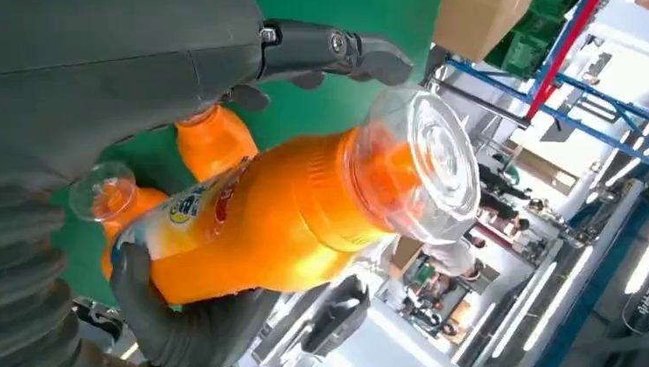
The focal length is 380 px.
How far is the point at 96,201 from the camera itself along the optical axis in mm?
333

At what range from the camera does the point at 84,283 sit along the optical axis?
413 millimetres

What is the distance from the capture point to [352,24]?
0.561 meters

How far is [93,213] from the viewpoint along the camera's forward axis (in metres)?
0.331

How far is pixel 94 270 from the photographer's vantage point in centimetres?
41.4

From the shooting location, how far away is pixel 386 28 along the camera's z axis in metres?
0.659
